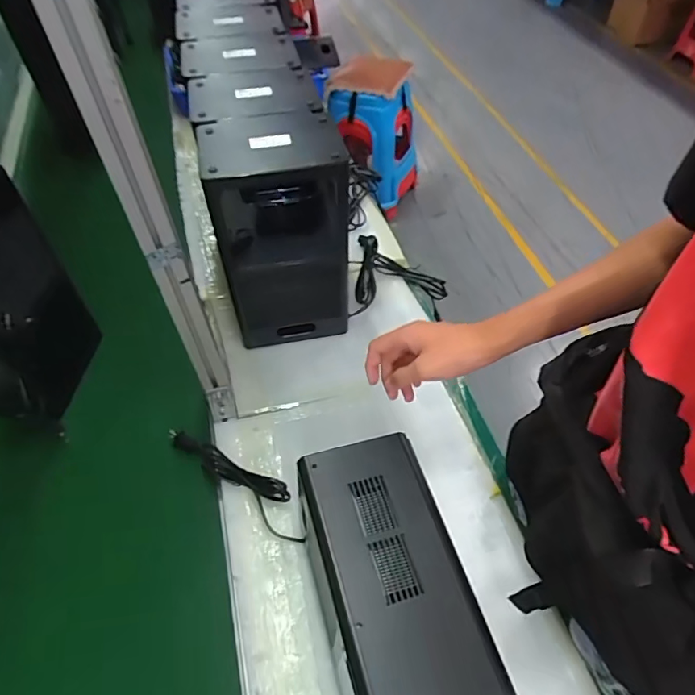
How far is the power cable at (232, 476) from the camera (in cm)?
73.7
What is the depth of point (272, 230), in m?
0.736
